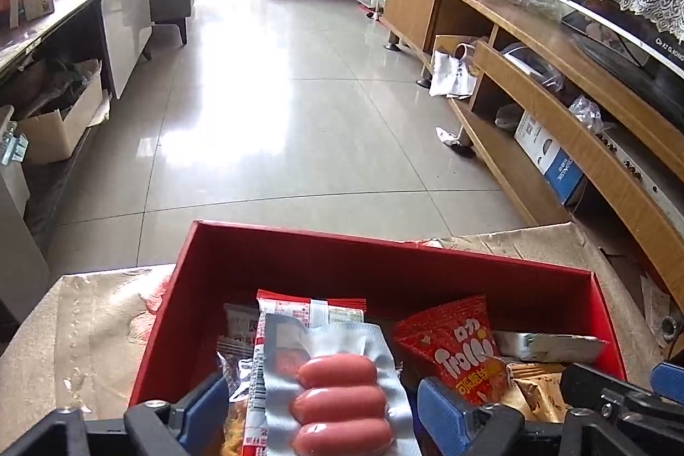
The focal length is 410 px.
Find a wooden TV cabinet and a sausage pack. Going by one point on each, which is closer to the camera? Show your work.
Wooden TV cabinet: pixel (569, 124), depth ≈ 51.5 cm
Sausage pack: pixel (342, 412), depth ≈ 16.8 cm
Comparison: 16.8 < 51.5
Closer: sausage pack
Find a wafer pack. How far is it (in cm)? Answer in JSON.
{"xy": [545, 347], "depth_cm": 21.3}
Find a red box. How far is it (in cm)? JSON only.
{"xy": [375, 243], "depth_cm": 24.1}
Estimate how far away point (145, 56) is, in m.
1.192
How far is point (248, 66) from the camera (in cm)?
116.4
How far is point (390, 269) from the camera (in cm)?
25.3
